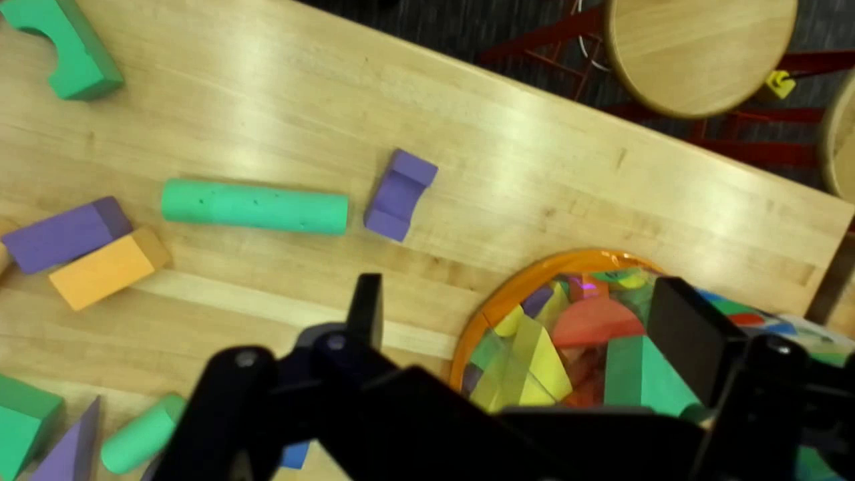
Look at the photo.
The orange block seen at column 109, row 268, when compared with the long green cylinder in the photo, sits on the left.
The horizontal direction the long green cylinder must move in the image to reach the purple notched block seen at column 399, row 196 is right.
